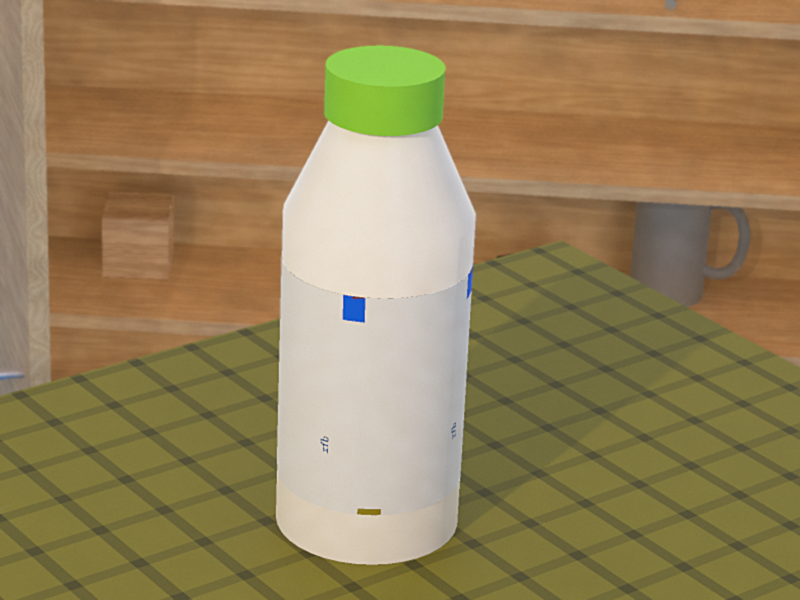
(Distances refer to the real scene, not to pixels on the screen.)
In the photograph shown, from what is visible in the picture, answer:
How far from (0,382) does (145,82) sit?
1.395 feet

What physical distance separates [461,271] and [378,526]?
0.072m

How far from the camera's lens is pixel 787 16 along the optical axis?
1.961 metres

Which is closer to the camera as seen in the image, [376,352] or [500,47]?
[376,352]

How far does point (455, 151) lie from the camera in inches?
81.23

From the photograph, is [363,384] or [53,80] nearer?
[363,384]

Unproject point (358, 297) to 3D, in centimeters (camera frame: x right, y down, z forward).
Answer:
(-1.0, -0.1, 61.4)

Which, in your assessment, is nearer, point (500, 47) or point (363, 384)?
point (363, 384)

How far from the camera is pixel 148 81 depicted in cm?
216.3

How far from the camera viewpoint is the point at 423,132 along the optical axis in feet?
2.010

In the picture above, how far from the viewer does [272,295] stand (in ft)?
7.005

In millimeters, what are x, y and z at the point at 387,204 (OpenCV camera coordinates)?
(-3, -24, 608)

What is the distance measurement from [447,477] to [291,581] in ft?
0.163

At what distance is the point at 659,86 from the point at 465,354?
152.7 centimetres

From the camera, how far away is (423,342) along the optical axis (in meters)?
0.623

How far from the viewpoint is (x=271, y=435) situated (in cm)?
70.9

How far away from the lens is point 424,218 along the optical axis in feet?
2.006

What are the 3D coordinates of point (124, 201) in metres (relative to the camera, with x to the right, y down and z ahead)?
(-0.243, -0.087, 2.163)

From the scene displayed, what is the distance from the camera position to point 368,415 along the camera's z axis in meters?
0.628

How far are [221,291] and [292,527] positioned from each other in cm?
149.1
